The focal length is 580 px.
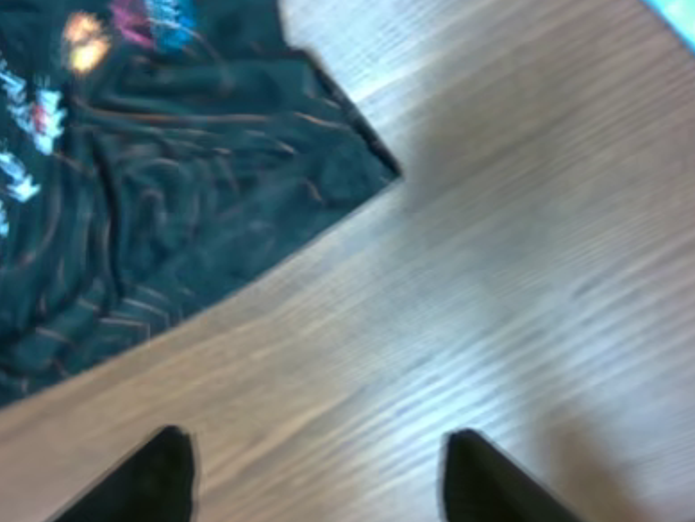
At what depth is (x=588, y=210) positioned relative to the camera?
1.069ft

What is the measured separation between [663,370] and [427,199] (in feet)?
0.570

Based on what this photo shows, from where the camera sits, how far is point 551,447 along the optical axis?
0.378 metres

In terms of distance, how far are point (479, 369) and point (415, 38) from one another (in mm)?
199

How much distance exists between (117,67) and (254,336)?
182mm

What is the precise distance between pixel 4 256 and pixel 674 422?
0.433m

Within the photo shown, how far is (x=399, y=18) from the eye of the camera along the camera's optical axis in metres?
0.303

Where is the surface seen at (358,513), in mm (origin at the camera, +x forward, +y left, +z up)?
(412, -7, -178)

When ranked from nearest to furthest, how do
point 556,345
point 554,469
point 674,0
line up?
1. point 674,0
2. point 556,345
3. point 554,469

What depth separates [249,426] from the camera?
39.8 centimetres

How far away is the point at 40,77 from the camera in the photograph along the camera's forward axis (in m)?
0.327

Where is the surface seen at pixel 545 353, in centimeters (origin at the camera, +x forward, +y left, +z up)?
(35.7, -11.9, -5.5)

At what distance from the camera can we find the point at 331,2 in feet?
0.997

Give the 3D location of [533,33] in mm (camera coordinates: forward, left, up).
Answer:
(299, -95, 117)

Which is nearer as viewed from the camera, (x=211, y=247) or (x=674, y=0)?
(x=674, y=0)

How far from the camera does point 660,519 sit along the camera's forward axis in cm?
38.6

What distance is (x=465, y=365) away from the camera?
14.39 inches

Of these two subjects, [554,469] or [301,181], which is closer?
[301,181]

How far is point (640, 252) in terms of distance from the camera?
33.1 cm

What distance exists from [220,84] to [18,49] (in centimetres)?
12.5

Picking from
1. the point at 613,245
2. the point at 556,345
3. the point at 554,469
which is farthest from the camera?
the point at 554,469

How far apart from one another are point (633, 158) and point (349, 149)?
0.152 meters

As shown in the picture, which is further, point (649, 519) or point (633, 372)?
point (649, 519)
